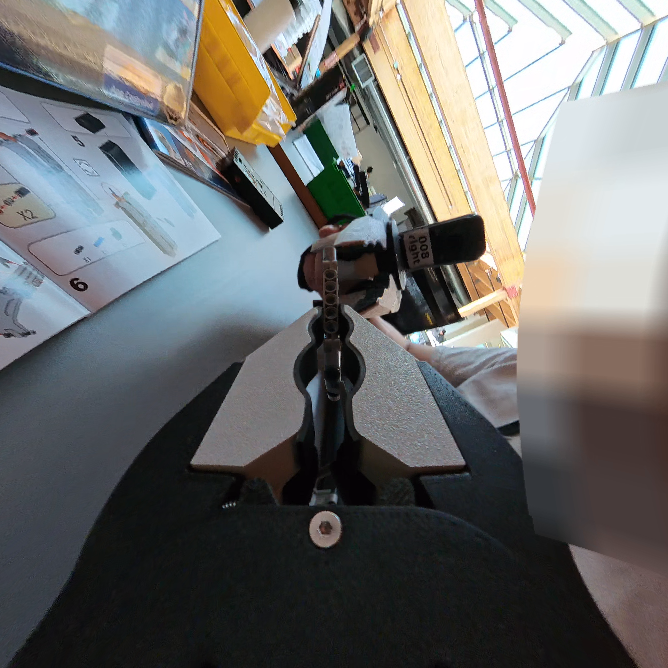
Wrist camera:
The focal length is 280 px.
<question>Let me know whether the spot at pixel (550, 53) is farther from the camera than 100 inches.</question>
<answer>Yes.</answer>
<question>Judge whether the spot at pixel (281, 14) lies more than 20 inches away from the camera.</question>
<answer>Yes.</answer>
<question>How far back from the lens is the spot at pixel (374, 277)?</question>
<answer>~10.9 inches.</answer>
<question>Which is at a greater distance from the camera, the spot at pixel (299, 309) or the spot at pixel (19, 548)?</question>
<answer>The spot at pixel (299, 309).</answer>
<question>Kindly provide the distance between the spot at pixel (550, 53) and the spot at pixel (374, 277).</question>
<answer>~306.9 inches.</answer>
